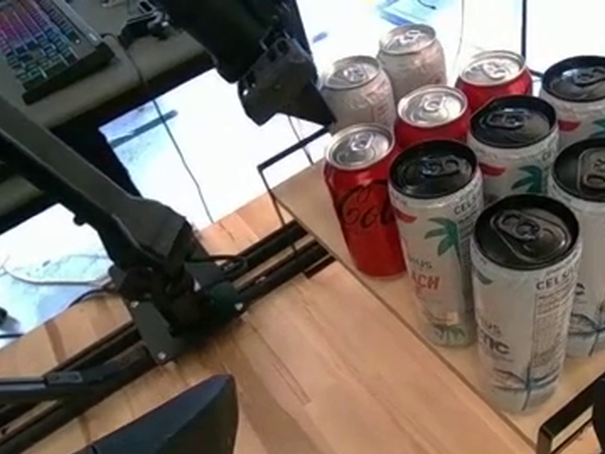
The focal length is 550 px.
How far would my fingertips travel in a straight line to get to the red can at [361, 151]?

33.2 cm

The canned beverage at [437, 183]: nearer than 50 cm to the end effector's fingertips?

yes

